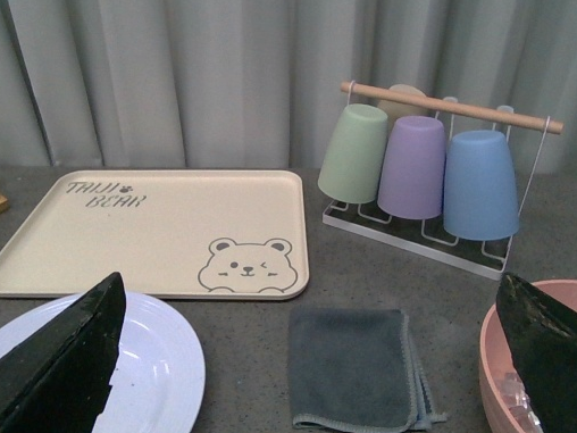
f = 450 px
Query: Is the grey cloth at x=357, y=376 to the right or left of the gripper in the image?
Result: right
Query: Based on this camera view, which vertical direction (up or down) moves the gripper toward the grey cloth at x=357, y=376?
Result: down
